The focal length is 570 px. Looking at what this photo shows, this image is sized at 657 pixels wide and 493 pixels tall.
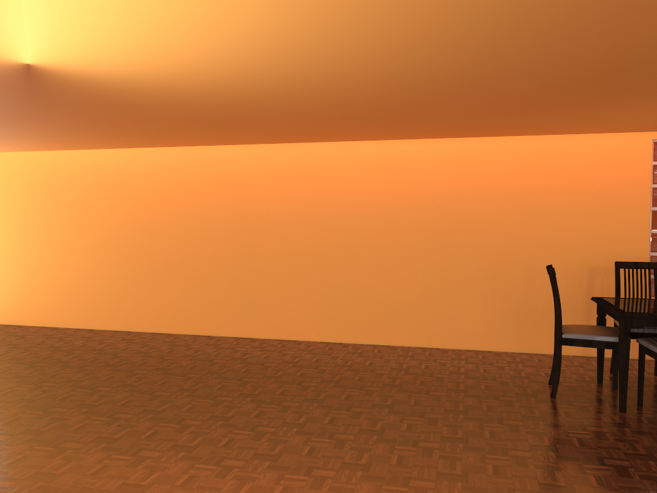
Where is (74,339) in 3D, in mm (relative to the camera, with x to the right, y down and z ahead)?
(-2305, 846, 5156)

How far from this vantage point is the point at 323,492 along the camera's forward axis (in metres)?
2.28

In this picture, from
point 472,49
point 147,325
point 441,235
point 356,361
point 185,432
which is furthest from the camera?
point 147,325

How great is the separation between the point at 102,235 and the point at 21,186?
1.06 metres

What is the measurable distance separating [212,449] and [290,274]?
100 inches

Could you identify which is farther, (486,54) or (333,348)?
(333,348)

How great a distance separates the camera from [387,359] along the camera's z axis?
4444 millimetres

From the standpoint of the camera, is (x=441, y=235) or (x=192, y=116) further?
(x=441, y=235)

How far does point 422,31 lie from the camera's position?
6.16 feet

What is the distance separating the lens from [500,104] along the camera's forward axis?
3081mm

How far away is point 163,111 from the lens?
3.28 metres

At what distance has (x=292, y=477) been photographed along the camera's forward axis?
241cm

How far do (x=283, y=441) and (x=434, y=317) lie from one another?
92.9 inches

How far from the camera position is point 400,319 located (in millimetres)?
4917

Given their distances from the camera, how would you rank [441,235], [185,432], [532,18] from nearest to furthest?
[532,18] → [185,432] → [441,235]

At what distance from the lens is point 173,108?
319cm

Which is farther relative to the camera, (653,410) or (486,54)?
(653,410)

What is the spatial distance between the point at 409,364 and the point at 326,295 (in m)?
1.10

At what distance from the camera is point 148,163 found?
213 inches

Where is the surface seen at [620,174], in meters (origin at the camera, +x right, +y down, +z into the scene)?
(2.29, -0.56, 4.45)

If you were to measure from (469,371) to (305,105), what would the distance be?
2.25 meters

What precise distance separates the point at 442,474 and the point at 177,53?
6.66 ft

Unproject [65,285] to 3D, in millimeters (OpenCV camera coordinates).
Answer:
(-2635, 389, 5706)
